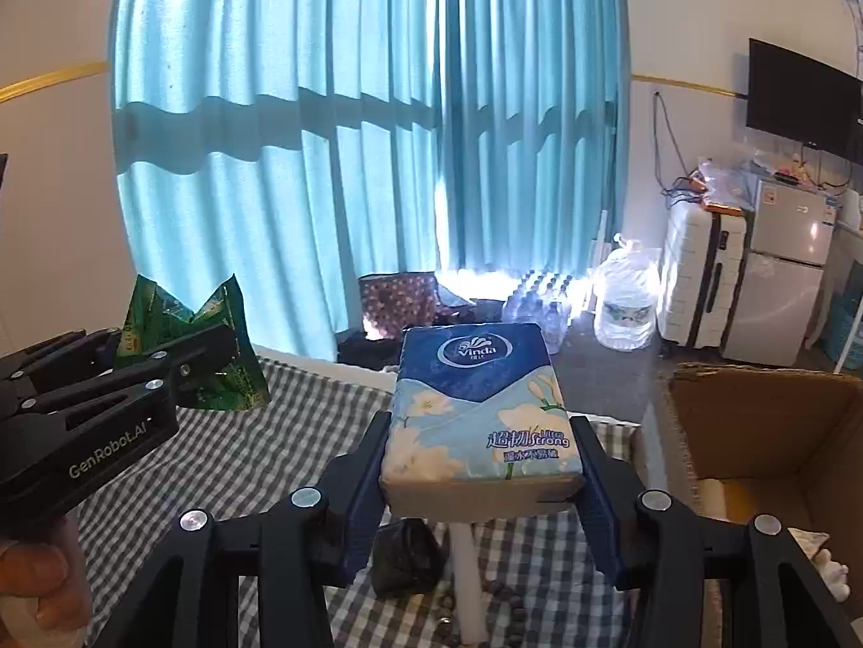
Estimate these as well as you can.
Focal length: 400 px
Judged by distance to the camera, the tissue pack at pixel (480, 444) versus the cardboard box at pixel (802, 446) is closer.
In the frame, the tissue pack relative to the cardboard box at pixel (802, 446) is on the left.
